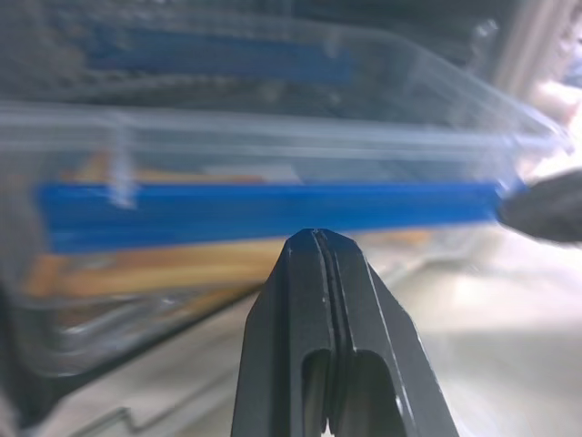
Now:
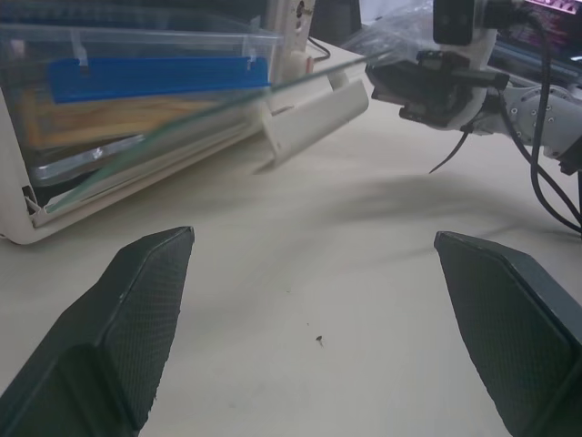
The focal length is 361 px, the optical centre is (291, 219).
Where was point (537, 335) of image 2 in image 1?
on the gripper
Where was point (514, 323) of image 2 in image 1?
on the gripper
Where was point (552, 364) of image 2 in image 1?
on the gripper
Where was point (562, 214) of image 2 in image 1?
out of view
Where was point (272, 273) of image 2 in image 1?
out of view
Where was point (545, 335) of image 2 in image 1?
on the gripper
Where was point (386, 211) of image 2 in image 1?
out of view
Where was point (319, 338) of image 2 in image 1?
out of view
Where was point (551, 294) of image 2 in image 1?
on the gripper
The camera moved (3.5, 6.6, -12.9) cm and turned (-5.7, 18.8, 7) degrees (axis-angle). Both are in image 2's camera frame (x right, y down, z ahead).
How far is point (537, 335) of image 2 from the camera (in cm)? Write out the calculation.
Same point in image 1: it moves with the camera, so can't triangulate
Depth ~ 6.3 cm
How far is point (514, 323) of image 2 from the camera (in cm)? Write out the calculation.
Same point in image 1: it moves with the camera, so can't triangulate
Depth ~ 6.9 cm
